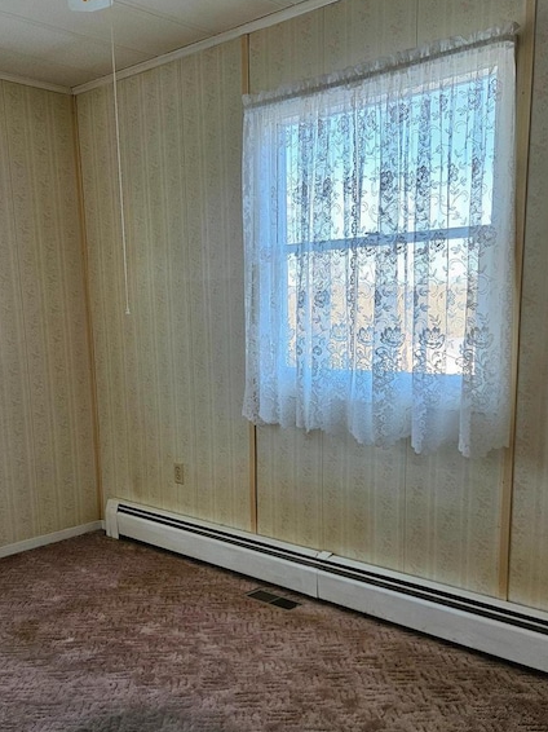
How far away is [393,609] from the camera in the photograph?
2910mm

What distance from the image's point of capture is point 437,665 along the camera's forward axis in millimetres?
2576

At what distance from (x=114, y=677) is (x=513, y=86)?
2.54 metres

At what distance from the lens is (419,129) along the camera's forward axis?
272 centimetres

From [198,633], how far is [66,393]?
1866mm

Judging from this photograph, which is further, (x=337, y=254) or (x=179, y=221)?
(x=179, y=221)

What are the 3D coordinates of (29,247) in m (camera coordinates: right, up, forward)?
(-1.36, 0.65, 4.03)

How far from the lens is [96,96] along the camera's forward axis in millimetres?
4081

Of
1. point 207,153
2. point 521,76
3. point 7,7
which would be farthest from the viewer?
point 207,153

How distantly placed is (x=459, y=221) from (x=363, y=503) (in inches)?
49.1

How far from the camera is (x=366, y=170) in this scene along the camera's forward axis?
9.39 feet

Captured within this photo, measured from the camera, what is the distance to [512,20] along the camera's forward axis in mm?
2596

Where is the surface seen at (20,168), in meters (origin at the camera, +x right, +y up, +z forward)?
(-1.38, 1.06, 3.97)

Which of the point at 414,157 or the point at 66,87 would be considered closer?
the point at 414,157

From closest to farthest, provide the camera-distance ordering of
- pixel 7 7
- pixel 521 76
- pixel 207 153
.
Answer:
1. pixel 521 76
2. pixel 7 7
3. pixel 207 153

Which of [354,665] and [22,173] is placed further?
[22,173]

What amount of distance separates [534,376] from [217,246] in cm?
169

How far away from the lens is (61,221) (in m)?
4.18

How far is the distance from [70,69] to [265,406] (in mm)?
2072

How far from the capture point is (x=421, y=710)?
2.28 meters

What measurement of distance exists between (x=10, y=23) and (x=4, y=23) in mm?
28

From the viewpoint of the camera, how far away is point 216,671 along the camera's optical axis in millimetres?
2565

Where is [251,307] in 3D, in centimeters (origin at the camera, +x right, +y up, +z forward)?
(-10, 26, 332)
